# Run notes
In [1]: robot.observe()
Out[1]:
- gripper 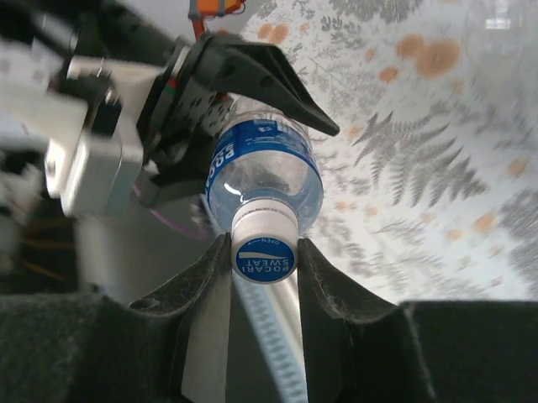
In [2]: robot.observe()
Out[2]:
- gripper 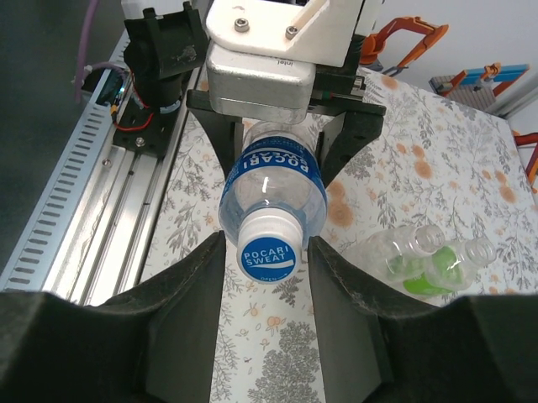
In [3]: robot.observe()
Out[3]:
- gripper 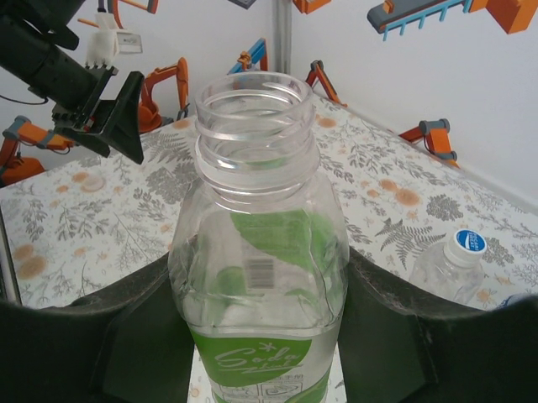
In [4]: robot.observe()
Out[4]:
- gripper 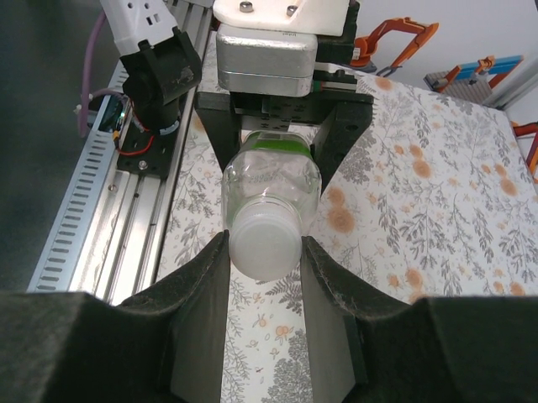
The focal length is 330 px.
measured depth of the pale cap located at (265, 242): 14.4 cm
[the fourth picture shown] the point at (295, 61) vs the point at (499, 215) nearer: the point at (295, 61)
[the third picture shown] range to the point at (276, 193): 9.1 cm
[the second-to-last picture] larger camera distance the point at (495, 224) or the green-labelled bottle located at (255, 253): the point at (495, 224)
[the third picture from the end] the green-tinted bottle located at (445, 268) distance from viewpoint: 37.3 cm
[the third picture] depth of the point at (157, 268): 10.2 cm
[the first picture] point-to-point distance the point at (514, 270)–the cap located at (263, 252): 27.6 cm
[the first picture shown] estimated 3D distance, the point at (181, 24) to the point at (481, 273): 64.8 cm
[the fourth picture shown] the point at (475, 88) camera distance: 82.0 cm
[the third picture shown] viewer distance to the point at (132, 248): 50.7 cm
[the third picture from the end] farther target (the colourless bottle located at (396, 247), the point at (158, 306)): the colourless bottle located at (396, 247)
